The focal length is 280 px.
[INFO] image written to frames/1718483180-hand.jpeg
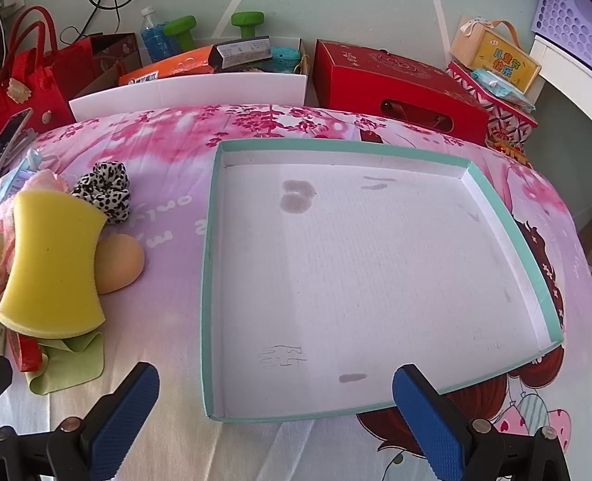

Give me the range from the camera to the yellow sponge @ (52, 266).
The depth of the yellow sponge @ (52, 266) is 126 millimetres.

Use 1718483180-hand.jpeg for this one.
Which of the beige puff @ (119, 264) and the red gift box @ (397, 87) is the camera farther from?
Of the beige puff @ (119, 264) and the red gift box @ (397, 87), the one sitting further away is the red gift box.

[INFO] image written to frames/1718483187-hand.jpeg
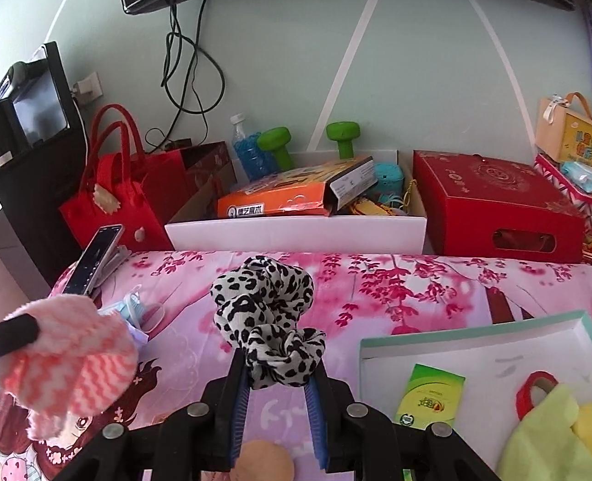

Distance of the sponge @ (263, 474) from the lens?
From the lens, the sponge @ (263, 474) is about 149 millimetres away.

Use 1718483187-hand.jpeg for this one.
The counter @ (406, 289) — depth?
The estimated depth of the counter @ (406, 289) from the camera is 304 millimetres.

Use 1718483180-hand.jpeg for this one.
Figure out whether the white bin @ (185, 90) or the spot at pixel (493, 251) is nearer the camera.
Of the spot at pixel (493, 251) and the white bin @ (185, 90), nearest the camera position is the spot at pixel (493, 251).

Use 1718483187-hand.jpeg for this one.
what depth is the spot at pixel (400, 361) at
The distance from the camera to the spot at pixel (400, 361) is 230 millimetres.

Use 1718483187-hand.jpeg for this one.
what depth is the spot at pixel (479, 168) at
In camera coordinates, the spot at pixel (479, 168) has a depth of 482 millimetres.

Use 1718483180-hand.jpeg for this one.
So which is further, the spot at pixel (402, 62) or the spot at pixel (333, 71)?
Measured from the camera, the farther of the spot at pixel (402, 62) and the spot at pixel (333, 71) is the spot at pixel (402, 62).

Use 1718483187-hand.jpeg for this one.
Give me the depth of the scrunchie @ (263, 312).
The distance between the camera and the scrunchie @ (263, 312) comes out to 127 millimetres.

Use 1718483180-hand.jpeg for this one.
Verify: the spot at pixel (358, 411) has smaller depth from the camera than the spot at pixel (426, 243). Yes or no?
Yes.

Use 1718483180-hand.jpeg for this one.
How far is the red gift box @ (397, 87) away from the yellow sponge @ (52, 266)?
The red gift box @ (397, 87) and the yellow sponge @ (52, 266) are 523 millimetres apart.

